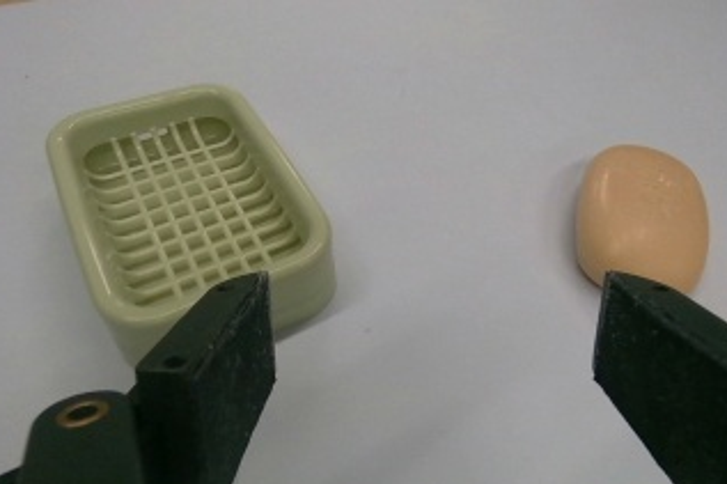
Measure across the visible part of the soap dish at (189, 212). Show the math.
Physical size ~ 8.4 cm
Edges: (76, 251), (306, 187)
Size in pixels = sqrt((306 - 76)**2 + (251 - 187)**2) = 239 px
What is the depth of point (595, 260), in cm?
20.9
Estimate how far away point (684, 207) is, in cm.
21.9
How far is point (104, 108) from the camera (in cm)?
21.6
